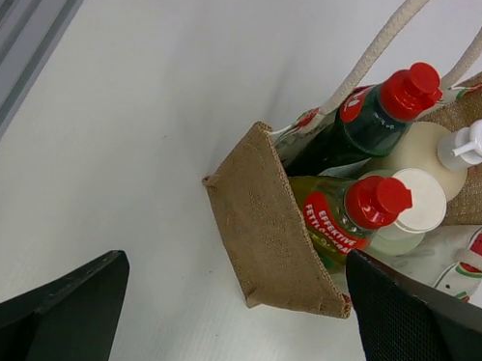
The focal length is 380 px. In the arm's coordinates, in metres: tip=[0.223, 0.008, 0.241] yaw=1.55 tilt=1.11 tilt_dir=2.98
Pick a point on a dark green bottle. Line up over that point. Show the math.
Dark green bottle: pixel (375, 116)
Spot straight below the gripper: (173, 279)
Offset right in the picture ≈ 0.107 m
Offset up in the picture ≈ 0.098 m
Picture right, in the arm's axes = (cos(yaw), sin(yaw)) = (cos(1.55), sin(1.55)) = (0.021, 1.000)
Picture up, in the arm's axes = (-sin(yaw), cos(yaw)) = (-1.000, 0.021)
Move = offset right × picture right + offset up × picture up = 0.107 × (0.021, 1.000) + 0.098 × (-1.000, 0.021) = (-0.096, 0.109) m
Goal = tip + move = (0.223, 0.008) + (-0.096, 0.109) = (0.127, 0.117) m
Length of the move = √((-0.096)² + 0.109²) = 0.145 m
Lined up before moving (within 0.02 m)? 0.145 ≥ 0.02, so no
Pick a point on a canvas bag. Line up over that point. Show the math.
Canvas bag: pixel (280, 272)
Spot straight below the gripper: (173, 279)
Offset right in the picture ≈ 0.079 m
Offset up in the picture ≈ 0.005 m
Picture right, in the arm's axes = (cos(yaw), sin(yaw)) = (cos(1.55), sin(1.55)) = (0.021, 1.000)
Picture up, in the arm's axes = (-sin(yaw), cos(yaw)) = (-1.000, 0.021)
Move = offset right × picture right + offset up × picture up = 0.079 × (0.021, 1.000) + 0.005 × (-1.000, 0.021) = (-0.003, 0.079) m
Goal = tip + move = (0.223, 0.008) + (-0.003, 0.079) = (0.220, 0.087) m
Length of the move = √((-0.003)² + 0.079²) = 0.079 m
Lined up before moving (within 0.02 m)? 0.079 ≥ 0.02, so no
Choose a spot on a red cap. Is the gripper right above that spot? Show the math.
Red cap: pixel (411, 90)
Spot straight below the gripper: (173, 279)
Offset right in the picture ≈ 0.114 m
Offset up in the picture ≈ 0.103 m
Picture right, in the arm's axes = (cos(yaw), sin(yaw)) = (cos(1.55), sin(1.55)) = (0.021, 1.000)
Picture up, in the arm's axes = (-sin(yaw), cos(yaw)) = (-1.000, 0.021)
Move = offset right × picture right + offset up × picture up = 0.114 × (0.021, 1.000) + 0.103 × (-1.000, 0.021) = (-0.101, 0.116) m
Goal = tip + move = (0.223, 0.008) + (-0.101, 0.116) = (0.122, 0.124) m
Length of the move = √((-0.101)² + 0.116²) = 0.154 m
Lined up (within 0.02 m)? 0.154 ≥ 0.02, so no
